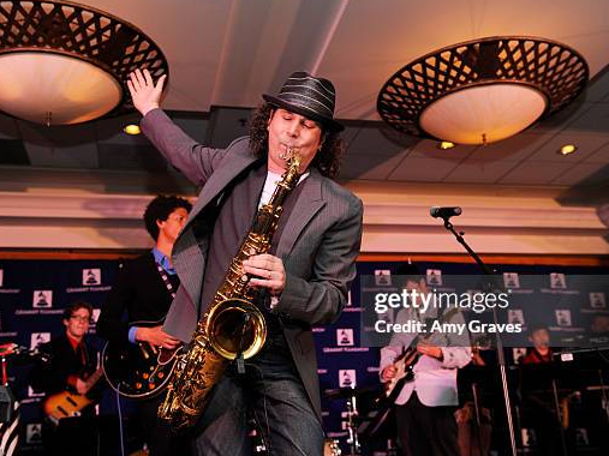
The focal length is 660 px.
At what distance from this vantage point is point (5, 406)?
364 cm

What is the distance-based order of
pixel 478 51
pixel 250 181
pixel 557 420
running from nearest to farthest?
pixel 250 181, pixel 478 51, pixel 557 420

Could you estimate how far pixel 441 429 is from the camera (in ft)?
18.6

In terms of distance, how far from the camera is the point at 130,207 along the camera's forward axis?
25.5 ft

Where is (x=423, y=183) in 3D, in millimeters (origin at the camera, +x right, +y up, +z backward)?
(1562, 592, -8636)

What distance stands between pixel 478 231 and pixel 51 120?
18.8ft

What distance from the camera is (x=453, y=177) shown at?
8.42 meters

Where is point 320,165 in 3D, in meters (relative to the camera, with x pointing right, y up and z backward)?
(0.05, 0.22, -2.28)

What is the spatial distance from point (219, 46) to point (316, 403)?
3830mm

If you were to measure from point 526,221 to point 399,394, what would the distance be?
412cm

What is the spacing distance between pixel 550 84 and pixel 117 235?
518 centimetres

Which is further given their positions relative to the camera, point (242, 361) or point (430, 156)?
point (430, 156)

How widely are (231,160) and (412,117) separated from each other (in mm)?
3922

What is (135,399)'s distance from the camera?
3.39 metres

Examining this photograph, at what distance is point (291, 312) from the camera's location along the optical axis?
1.75 metres

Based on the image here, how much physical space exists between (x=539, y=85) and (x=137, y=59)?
10.2ft

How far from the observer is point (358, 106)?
19.8 feet

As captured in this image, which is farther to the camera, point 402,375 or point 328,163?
point 402,375

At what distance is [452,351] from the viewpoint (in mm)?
5897

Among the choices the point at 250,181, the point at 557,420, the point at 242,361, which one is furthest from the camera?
the point at 557,420

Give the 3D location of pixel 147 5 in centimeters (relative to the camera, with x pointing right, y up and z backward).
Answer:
(-110, 156, -457)

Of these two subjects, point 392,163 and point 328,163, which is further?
point 392,163

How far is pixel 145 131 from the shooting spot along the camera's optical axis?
7.27 ft
